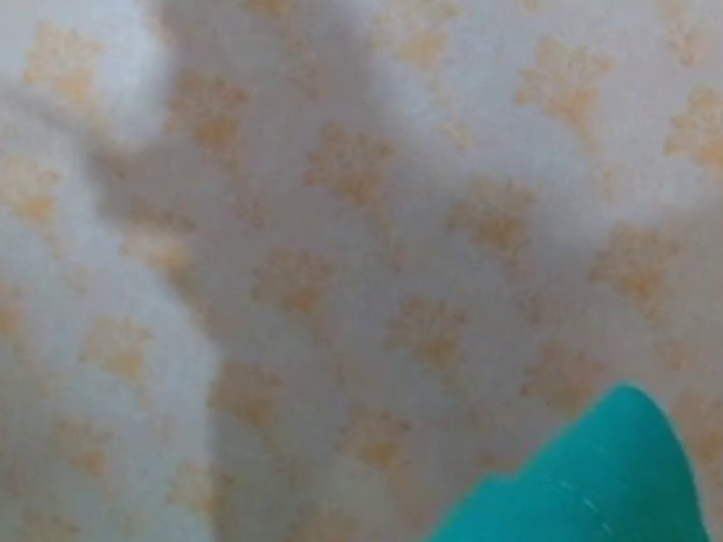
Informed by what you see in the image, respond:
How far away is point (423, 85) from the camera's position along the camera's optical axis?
60.9 cm

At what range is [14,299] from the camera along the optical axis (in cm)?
74.4

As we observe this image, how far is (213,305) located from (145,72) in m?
0.158

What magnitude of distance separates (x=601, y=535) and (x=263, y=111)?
0.560 meters

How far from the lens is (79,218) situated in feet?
2.314

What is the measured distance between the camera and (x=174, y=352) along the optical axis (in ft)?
2.384

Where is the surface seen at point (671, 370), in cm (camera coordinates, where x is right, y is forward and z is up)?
(19.8, 63.5, -6.4)

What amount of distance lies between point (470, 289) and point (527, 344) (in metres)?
0.052

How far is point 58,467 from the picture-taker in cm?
79.2

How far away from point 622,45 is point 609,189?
0.087m

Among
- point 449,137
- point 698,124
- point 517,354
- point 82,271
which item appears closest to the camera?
point 698,124

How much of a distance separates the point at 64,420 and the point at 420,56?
0.381 m

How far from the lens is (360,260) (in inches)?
26.12

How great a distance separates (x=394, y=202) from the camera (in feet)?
2.109

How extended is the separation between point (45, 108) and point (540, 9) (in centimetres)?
32.1

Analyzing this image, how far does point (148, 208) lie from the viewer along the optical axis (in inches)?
27.12

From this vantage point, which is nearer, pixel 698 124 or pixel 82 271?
pixel 698 124

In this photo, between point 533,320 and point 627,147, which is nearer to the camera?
point 627,147

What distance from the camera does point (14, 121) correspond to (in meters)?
0.689

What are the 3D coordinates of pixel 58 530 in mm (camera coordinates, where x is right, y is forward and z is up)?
(-226, 816, -197)

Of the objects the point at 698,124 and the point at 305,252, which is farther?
the point at 305,252

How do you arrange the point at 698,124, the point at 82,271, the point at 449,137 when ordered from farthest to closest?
1. the point at 82,271
2. the point at 449,137
3. the point at 698,124

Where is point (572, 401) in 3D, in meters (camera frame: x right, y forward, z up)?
(0.139, 0.662, -0.086)
